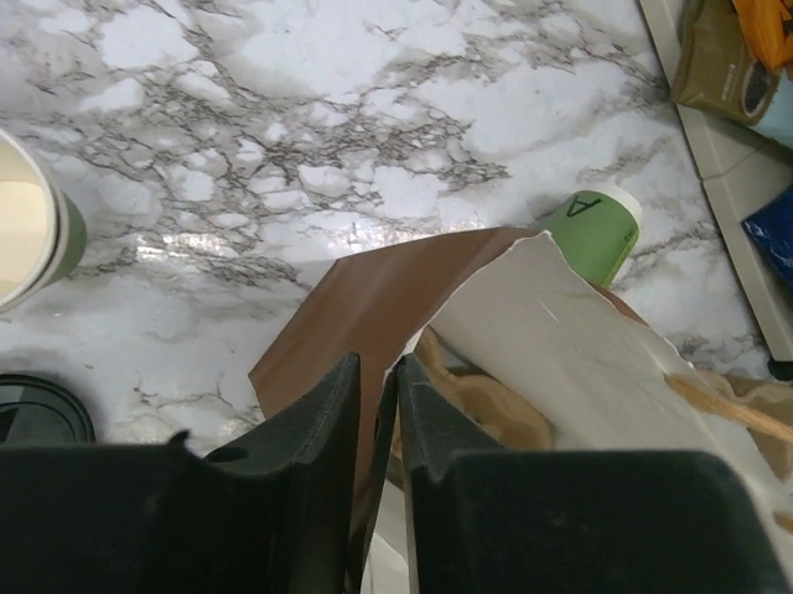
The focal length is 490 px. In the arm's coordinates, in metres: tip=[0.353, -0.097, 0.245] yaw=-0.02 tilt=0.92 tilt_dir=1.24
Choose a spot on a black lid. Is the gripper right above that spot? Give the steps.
Black lid: pixel (40, 413)
Spot straight below the gripper: (277, 322)
Error right in the picture ≈ -0.147 m
Error up in the picture ≈ -0.053 m
Picture right, in the arm's axes = (cos(yaw), sin(yaw)) = (cos(-0.02), sin(-0.02)) = (1.000, -0.020)
Picture up, in the arm's axes = (-sin(yaw), cos(yaw)) = (0.020, 1.000)
Move = error right × picture right + error up × picture up = -0.147 × (1.000, -0.020) + (-0.053) × (0.020, 1.000) = (-0.148, -0.050) m
New position = tip + move = (0.353, -0.097) + (-0.148, -0.050) = (0.205, -0.147) m
Distance to move = √((-0.148)² + (-0.050)²) = 0.156 m
Lined up (within 0.02 m)? 0.156 ≥ 0.02, so no
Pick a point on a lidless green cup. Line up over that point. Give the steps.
Lidless green cup: pixel (592, 228)
Spot straight below the gripper: (277, 322)
Error right in the picture ≈ 0.225 m
Error up in the picture ≈ 0.071 m
Picture right, in the arm's axes = (cos(yaw), sin(yaw)) = (cos(-0.02), sin(-0.02)) = (1.000, -0.020)
Picture up, in the arm's axes = (-sin(yaw), cos(yaw)) = (0.020, 1.000)
Move = error right × picture right + error up × picture up = 0.225 × (1.000, -0.020) + 0.071 × (0.020, 1.000) = (0.226, 0.066) m
New position = tip + move = (0.353, -0.097) + (0.226, 0.066) = (0.579, -0.031) m
Distance to move = √(0.226² + 0.066²) = 0.235 m
Lined up already (within 0.02 m)? 0.235 ≥ 0.02, so no
